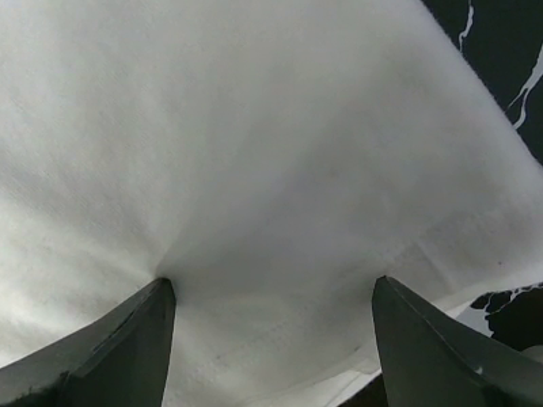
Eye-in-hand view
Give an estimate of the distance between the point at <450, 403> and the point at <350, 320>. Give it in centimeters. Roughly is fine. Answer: about 8 centimeters
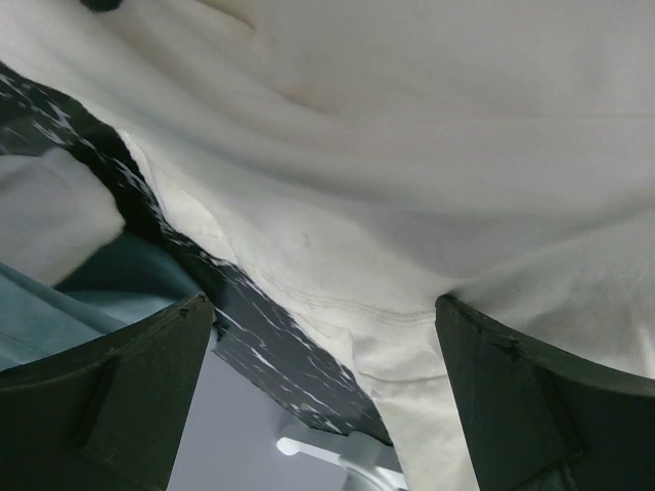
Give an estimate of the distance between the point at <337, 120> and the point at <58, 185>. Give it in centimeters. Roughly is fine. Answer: about 16 centimeters
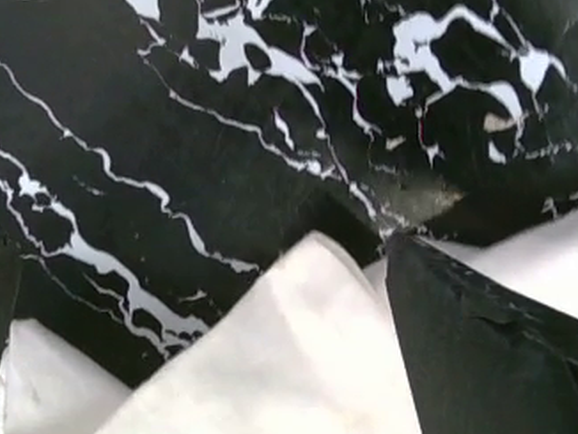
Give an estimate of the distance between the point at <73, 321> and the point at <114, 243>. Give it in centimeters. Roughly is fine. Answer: about 4 centimeters
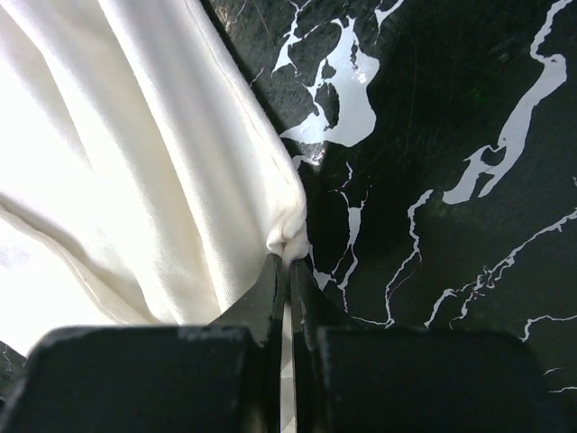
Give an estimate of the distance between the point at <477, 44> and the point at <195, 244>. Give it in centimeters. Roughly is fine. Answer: about 13 centimeters
